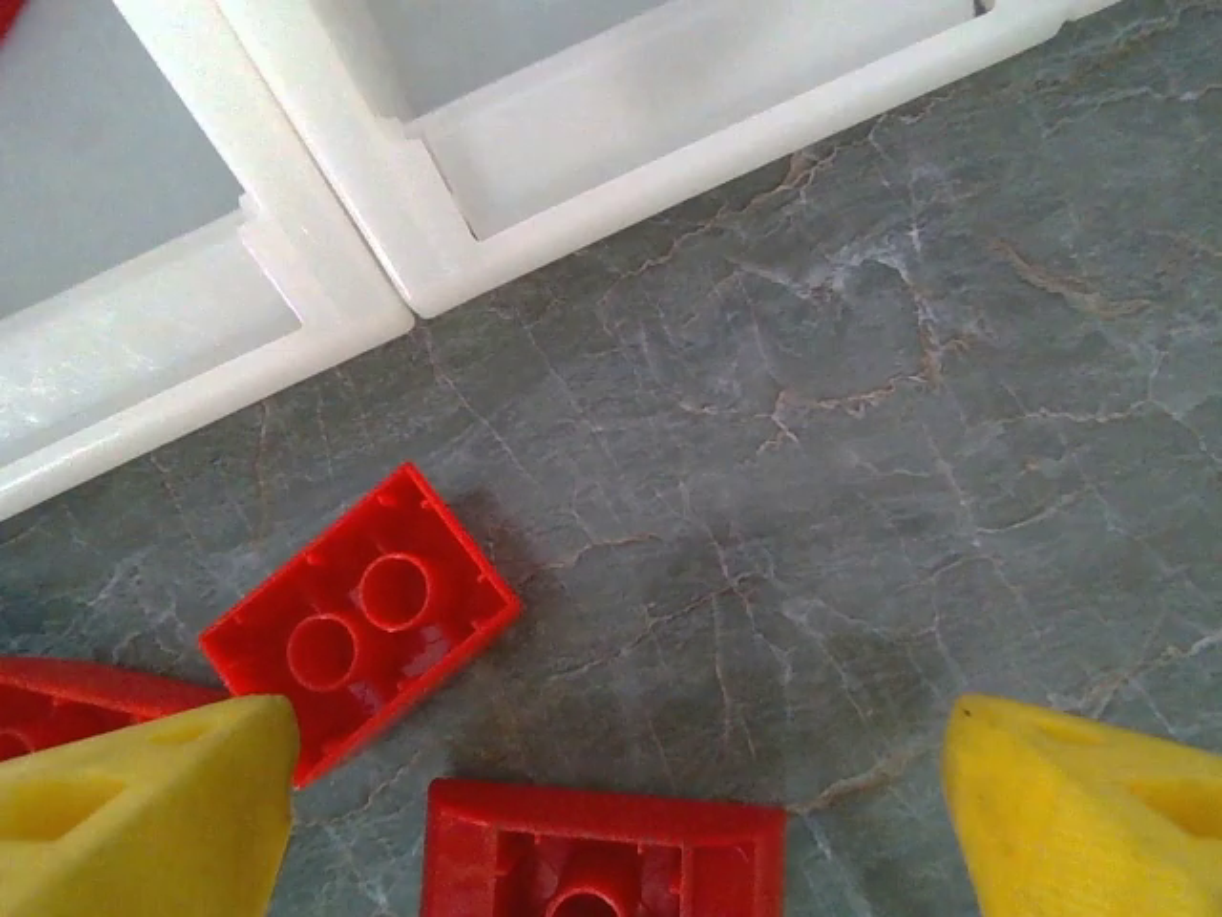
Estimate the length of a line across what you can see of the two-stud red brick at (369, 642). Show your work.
Physical span ≈ 3.2 cm
Edge pixels: (298, 553), (415, 699)
Span in the image = √((415 - 298)² + (699 - 553)²) = 187 px
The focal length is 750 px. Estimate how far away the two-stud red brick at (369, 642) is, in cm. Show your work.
Distance from the camera = focal length · physical span / span in the image = 750 · 3.2 / 187 = 12.8 cm
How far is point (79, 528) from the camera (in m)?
0.158
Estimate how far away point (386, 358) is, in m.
0.156
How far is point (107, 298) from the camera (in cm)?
11.4
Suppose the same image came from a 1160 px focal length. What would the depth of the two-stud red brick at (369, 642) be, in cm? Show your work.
Distance from the camera = focal length · physical span / span in the image = 1160 · 3.2 / 187 = 19.9 cm
